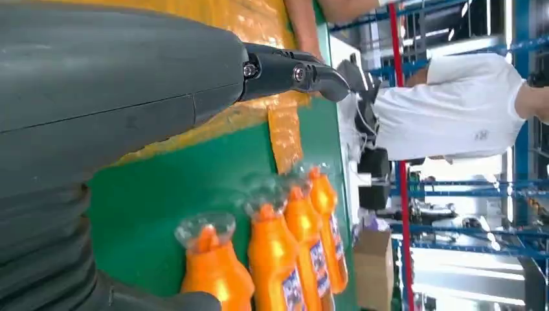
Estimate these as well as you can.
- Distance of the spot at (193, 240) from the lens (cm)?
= 27.8
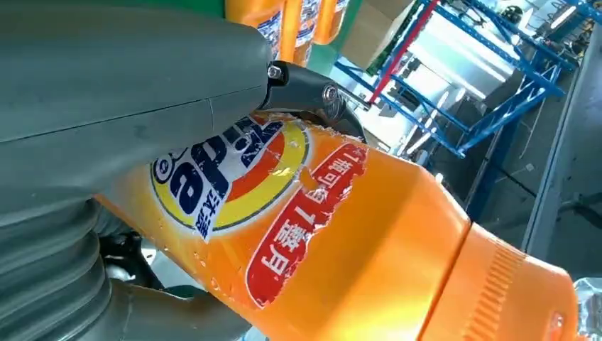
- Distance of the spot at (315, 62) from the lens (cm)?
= 84.3
